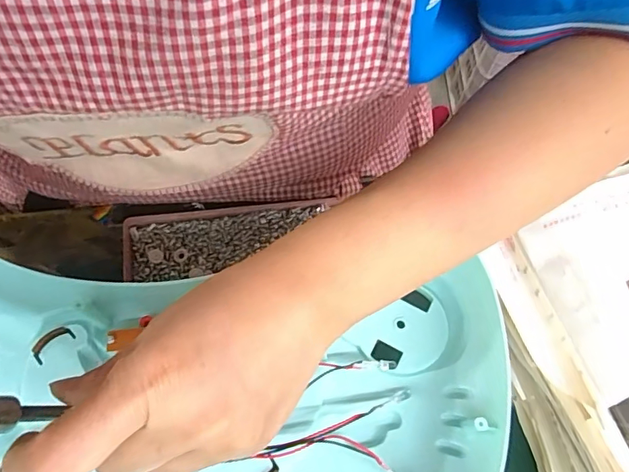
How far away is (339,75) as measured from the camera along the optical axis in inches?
7.10

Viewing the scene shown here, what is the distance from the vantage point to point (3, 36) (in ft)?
0.483

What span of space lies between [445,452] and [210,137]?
196mm

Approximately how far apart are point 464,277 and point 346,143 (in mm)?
104

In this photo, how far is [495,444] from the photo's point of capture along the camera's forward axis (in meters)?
0.218

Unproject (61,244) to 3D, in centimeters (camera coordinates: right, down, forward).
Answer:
(-17.9, 0.6, 32.7)

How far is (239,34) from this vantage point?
152 mm

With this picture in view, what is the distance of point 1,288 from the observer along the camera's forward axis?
245 millimetres

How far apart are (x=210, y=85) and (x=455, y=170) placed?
0.108 m

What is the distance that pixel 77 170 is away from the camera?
25.1cm

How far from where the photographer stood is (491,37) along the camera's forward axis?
0.748ft

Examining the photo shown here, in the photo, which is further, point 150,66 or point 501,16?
point 501,16

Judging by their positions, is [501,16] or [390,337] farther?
[390,337]

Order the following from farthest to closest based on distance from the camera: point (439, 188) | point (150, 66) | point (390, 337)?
point (390, 337)
point (439, 188)
point (150, 66)

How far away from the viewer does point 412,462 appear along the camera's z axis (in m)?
0.236

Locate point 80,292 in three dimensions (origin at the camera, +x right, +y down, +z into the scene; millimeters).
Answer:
(-126, 31, 248)

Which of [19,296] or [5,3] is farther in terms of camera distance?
[19,296]

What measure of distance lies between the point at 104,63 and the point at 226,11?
0.153 ft

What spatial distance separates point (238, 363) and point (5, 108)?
0.129 meters

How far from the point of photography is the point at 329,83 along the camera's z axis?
0.597 feet

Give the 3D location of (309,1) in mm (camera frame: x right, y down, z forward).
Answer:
(-2, -76, 155)

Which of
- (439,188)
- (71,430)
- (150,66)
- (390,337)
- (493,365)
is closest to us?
(71,430)

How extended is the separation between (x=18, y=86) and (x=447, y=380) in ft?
0.773
